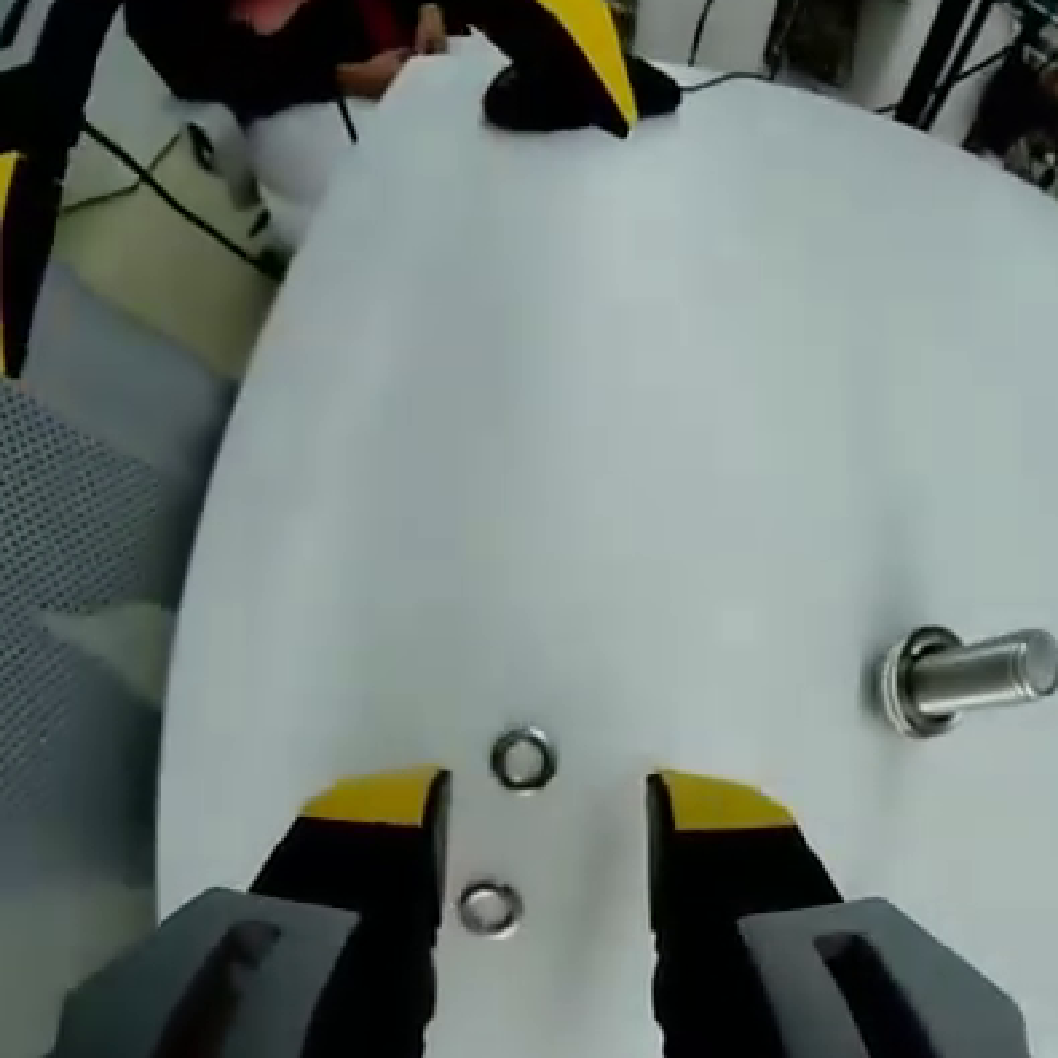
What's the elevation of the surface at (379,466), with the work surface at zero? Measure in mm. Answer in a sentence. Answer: Relative to the work surface, the height of the surface at (379,466) is 0 millimetres.
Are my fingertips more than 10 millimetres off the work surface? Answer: Yes
